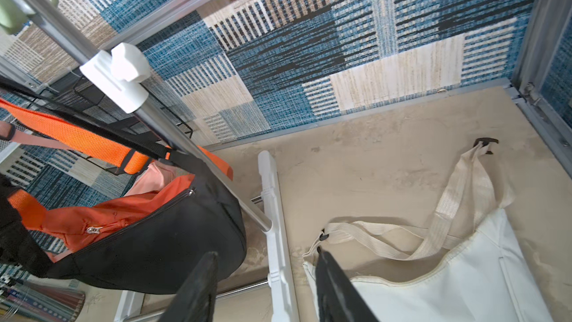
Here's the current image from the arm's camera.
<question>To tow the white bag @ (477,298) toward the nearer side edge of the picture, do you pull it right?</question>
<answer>Yes.</answer>
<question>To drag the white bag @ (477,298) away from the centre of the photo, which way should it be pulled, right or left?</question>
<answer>Right.</answer>
